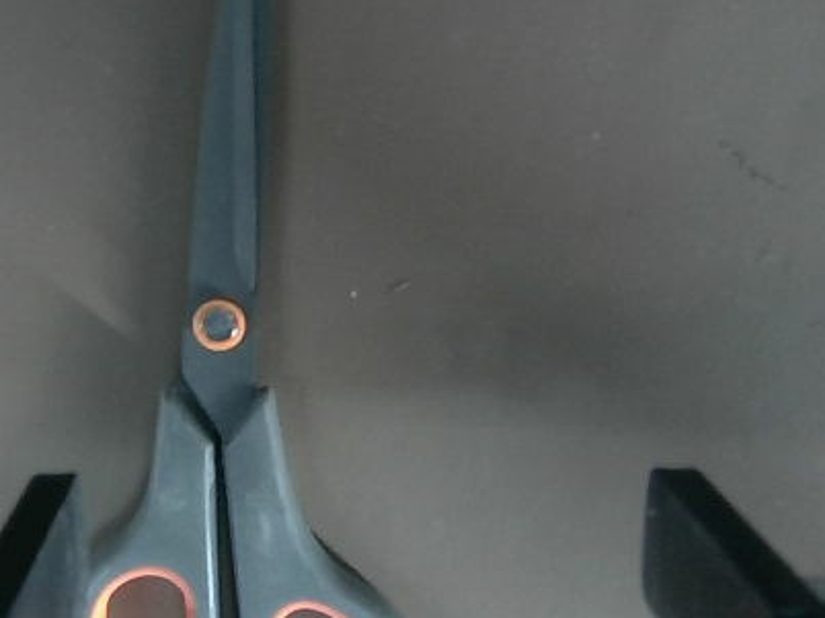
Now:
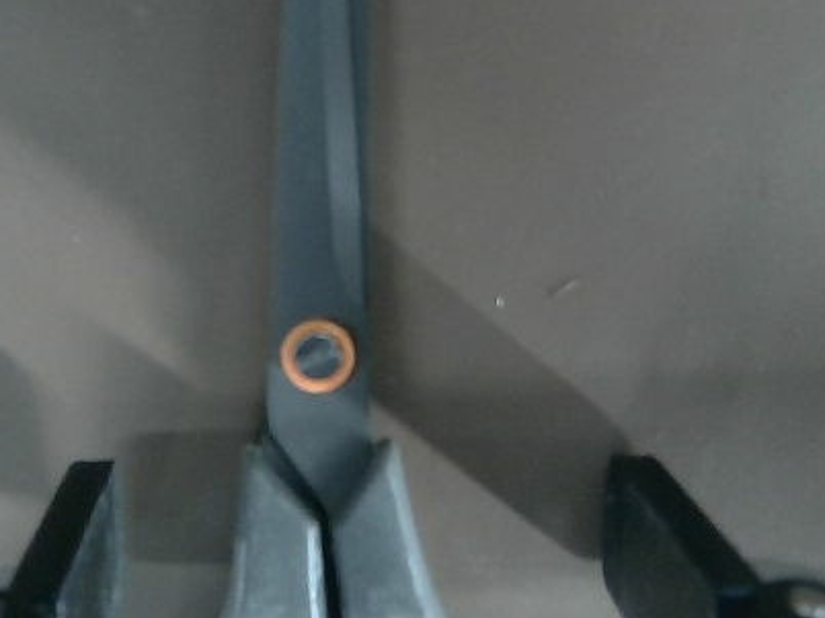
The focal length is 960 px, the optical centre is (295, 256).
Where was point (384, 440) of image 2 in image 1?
[264, 387]
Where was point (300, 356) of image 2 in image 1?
[206, 324]
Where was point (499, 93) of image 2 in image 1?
[360, 145]
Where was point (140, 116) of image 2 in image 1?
[102, 143]
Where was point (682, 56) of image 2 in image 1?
[489, 129]
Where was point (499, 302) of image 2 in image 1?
[353, 294]
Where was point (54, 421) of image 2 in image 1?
[26, 360]
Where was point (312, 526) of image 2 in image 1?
[209, 445]
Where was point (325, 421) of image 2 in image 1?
[222, 371]
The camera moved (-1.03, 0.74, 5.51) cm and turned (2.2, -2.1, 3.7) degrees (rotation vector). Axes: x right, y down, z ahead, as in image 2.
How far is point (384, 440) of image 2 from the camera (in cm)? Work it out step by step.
Same point in image 1: (264, 387)
Lens distortion: small
With the camera's turn undone = (264, 387) rotated by (-2.2, 2.1, -3.7) degrees = (309, 425)
Disparity in x = 309 - 384 = -75 px
Pixels from centre = 309 - 295 = 14 px
Depth = (focal length * move right - pixels from centre * move ahead) / disparity = (960 * (-1.03) - 14 * 5.51) / (-75) = (-988.8 - 77.14) / (-75) = -1065.94 / (-75) = 14.2 cm
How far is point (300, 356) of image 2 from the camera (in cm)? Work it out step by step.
Same point in image 1: (206, 324)
Lens distortion: small
With the camera's turn undone = (206, 324) rotated by (-2.2, 2.1, -3.7) degrees = (247, 365)
Disparity in x = 247 - 300 = -53 px
Pixels from centre = 247 - 295 = -48 px
Depth = (focal length * move right - pixels from centre * move ahead) / disparity = (960 * (-1.03) - (-48) * 5.51) / (-53) = (-988.8 - (-264.48)) / (-53) = -724.32 / (-53) = 13.7 cm
